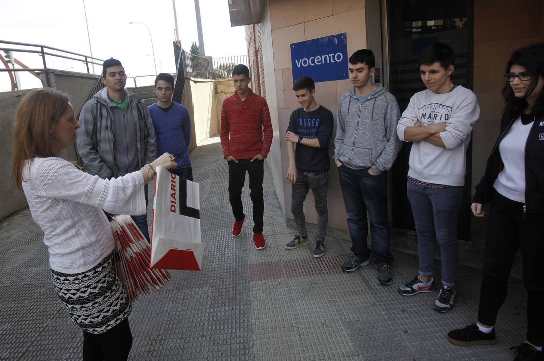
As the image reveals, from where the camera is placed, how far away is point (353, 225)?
142 inches

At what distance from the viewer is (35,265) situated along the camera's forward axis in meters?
4.29

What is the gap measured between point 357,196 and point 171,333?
77.0 inches

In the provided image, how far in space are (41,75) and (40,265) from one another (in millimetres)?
6028

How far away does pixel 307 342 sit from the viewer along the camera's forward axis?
8.69ft

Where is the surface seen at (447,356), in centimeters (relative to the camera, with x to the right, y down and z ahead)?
(112, 112, 242)

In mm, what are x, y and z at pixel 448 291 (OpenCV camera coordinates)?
(1356, 852, 2915)

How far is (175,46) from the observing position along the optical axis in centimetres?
1175

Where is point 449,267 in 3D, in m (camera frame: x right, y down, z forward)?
(1.36, 0.67, 2.90)

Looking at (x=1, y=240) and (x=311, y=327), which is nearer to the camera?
(x=311, y=327)

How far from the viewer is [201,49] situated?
71.5 feet

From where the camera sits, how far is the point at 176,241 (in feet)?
6.61

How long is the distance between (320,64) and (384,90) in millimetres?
1014

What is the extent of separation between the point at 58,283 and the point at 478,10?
5.39m

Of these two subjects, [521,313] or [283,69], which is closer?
[521,313]

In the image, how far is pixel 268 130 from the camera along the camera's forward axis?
13.9 feet

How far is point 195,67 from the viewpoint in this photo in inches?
592

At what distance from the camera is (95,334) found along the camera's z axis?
6.12ft

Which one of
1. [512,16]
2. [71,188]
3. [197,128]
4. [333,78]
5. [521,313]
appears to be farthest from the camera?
[197,128]

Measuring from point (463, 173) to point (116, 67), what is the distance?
9.82 ft

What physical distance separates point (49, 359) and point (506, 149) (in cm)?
334

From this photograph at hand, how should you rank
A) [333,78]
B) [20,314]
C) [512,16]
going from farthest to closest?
[512,16], [333,78], [20,314]

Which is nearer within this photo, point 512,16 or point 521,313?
point 521,313
